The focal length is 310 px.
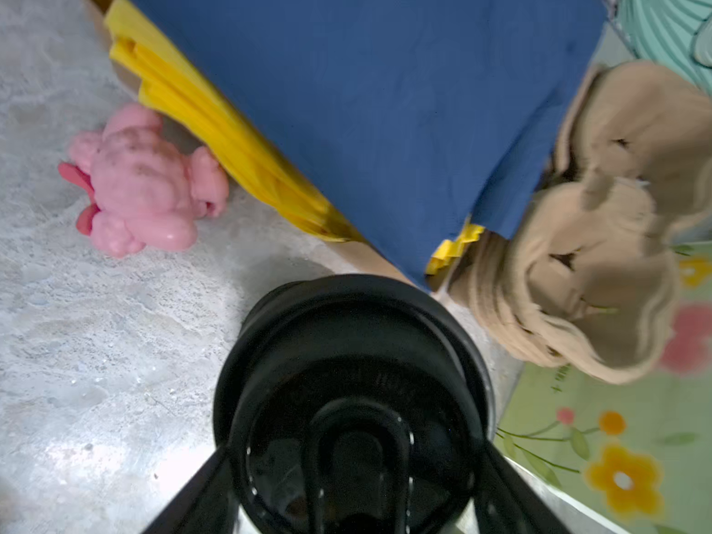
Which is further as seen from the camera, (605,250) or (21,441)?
(605,250)

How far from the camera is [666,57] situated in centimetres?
42.6

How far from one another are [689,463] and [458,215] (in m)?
0.195

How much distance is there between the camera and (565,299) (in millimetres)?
232

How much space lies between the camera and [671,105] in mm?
234

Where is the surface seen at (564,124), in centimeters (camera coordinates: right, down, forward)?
(14.5, -9.2, 21.9)

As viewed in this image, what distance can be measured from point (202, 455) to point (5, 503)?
0.087 m

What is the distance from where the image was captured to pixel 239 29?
0.451 feet

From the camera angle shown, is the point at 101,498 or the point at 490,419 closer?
the point at 490,419

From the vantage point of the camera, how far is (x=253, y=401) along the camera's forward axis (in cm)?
7.5

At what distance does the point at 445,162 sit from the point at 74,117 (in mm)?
205

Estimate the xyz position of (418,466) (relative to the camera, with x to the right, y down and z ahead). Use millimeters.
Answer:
(16, 48, 79)

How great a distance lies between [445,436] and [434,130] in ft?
0.554

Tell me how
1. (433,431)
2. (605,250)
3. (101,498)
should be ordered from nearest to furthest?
(433,431) → (101,498) → (605,250)

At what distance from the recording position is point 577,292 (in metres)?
0.231

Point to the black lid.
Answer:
(353, 372)

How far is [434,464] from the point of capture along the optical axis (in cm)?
7.9

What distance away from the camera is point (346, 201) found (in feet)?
0.517
